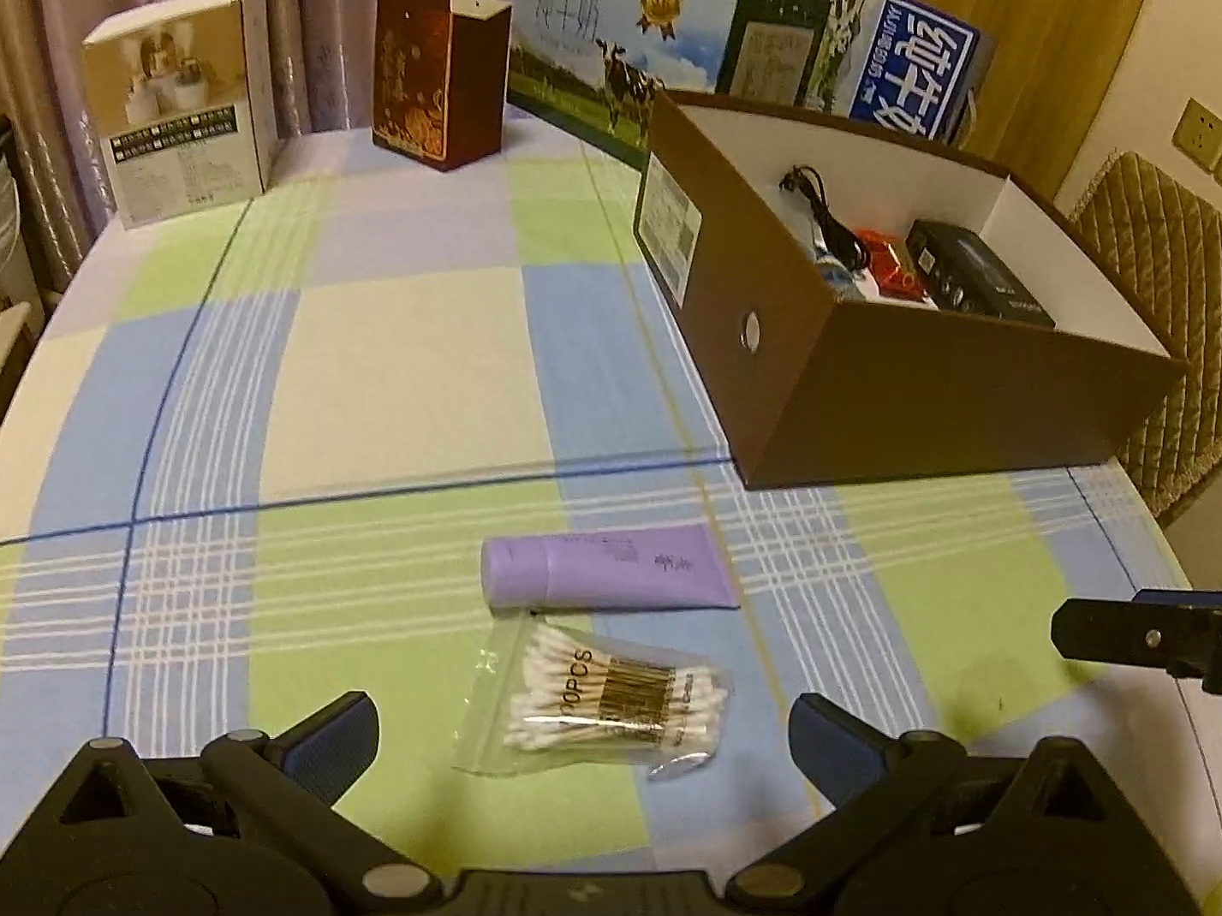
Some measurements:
Operator: To bring the white carton at 176,112 to the dark red carton at 438,82, should the robot move it toward the left or the right side of the image?
Robot: right
Operator: Starting from the brown box at 927,401, which way in the image do you go to reach the dark red carton at 438,82: up or down?
Robot: up
Operator: The purple tube at 605,571: which way does the white carton at 176,112 have to move to get there, right or left?
Robot: right
Operator: For a robot that picked up the brown box at 927,401, which way would it carry it to reach the purple tube at 605,571, left or right in the frame?
Robot: left
Operator: What depth direction, closer to the camera or farther from it, takes the purple tube at 605,571 to the dark red carton at 438,82?
Robot: farther
Operator: With the purple tube at 605,571 as the fixed target, is the white carton at 176,112 moved down or up in the image?
Robot: down
Operator: Is the purple tube at 605,571 under 0.02 m across?
Robot: No
